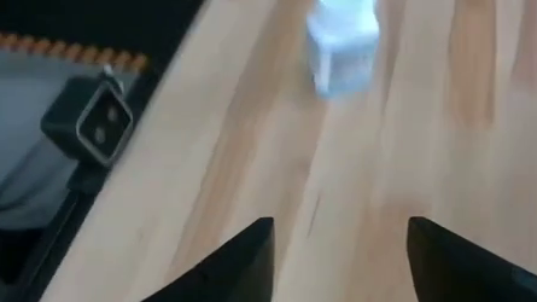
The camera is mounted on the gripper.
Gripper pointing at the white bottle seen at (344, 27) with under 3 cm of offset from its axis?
No
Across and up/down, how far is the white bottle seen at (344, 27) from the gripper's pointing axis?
Right by 1.1 cm and up by 5.3 cm
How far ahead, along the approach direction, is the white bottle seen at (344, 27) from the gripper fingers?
19.3 cm
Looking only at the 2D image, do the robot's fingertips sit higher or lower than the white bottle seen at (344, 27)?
Lower
